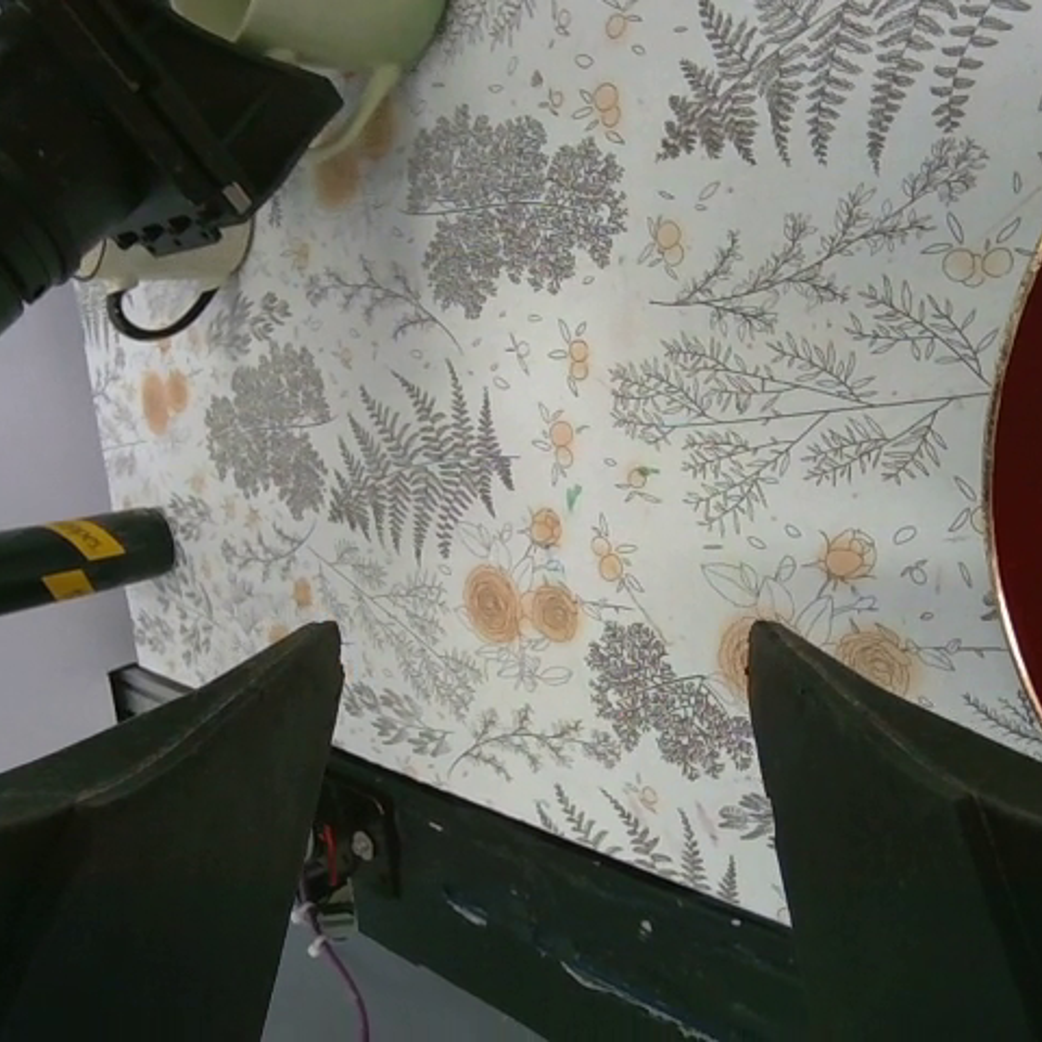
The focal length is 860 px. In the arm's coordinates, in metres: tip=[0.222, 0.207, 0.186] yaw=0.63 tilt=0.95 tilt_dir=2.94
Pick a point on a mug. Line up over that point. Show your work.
Mug: at (383, 37)
Spot straight below the gripper: (915, 501)
Gap right in the image ≈ -0.225 m
Gap up in the image ≈ 0.175 m
Image right, in the arm's axes = (cos(yaw), sin(yaw)) = (cos(0.63), sin(0.63)) = (0.808, 0.589)
Image up, in the arm's axes = (-sin(yaw), cos(yaw)) = (-0.589, 0.808)
Move = gap right · image right + gap up · image up = -0.225 · (0.808, 0.589) + 0.175 · (-0.589, 0.808) = (-0.285, 0.009) m
Goal = tip + move = (0.222, 0.207) + (-0.285, 0.009) = (-0.063, 0.216) m
Distance to move = √((-0.285)² + 0.009²) = 0.285 m
Lined up to begin with (within 0.02 m)? 0.285 ≥ 0.02, so no
